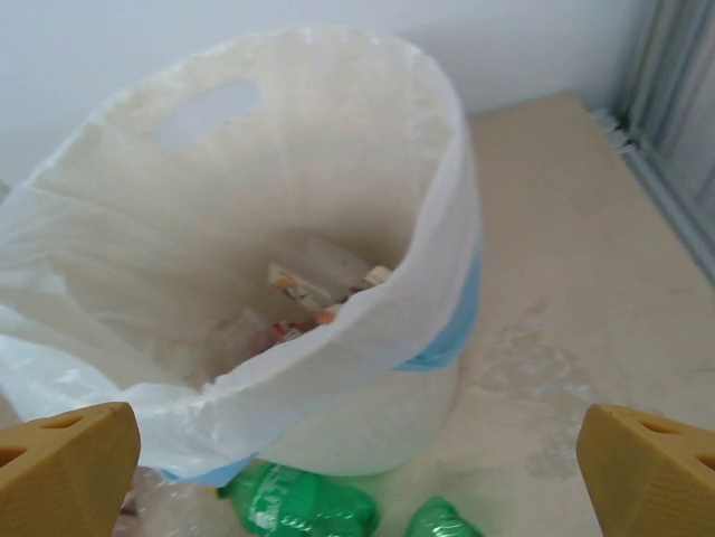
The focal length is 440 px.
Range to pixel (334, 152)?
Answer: About 372 millimeters
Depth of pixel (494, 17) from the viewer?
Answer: About 534 millimeters
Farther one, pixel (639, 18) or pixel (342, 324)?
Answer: Pixel (639, 18)
